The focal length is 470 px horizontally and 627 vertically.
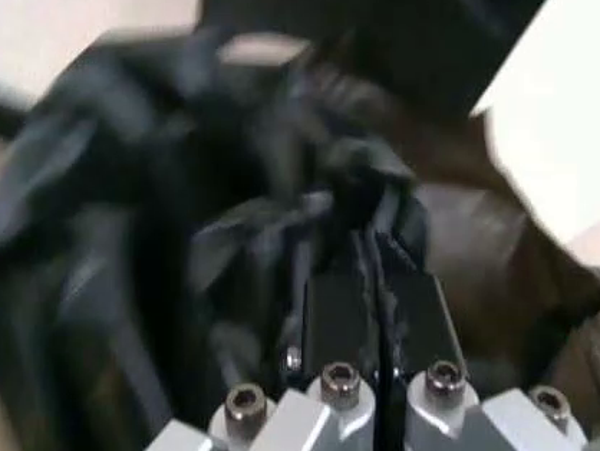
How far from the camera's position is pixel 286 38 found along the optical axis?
0.460 m

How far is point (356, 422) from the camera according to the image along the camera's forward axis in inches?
3.38

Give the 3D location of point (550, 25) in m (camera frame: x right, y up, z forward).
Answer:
(0.277, 0.165, 0.503)

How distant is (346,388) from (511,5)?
0.393 m

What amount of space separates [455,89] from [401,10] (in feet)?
0.251

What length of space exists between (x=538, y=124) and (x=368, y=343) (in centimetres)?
57.1

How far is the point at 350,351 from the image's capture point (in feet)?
0.329

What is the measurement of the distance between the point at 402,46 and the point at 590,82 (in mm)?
272

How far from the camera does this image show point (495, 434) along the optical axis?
0.237 feet

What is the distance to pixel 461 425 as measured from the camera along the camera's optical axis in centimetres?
8.1

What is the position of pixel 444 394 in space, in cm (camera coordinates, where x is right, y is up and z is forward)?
(2.8, -2.4, 8.6)

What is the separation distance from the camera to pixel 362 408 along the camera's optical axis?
0.088 meters

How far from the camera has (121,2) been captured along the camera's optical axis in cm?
44.3

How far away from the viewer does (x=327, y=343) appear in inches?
4.02

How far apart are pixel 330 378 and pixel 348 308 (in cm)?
2.3

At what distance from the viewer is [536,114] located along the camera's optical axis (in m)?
0.569

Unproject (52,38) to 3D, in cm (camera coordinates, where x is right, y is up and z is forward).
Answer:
(-23.4, 13.2, 45.5)
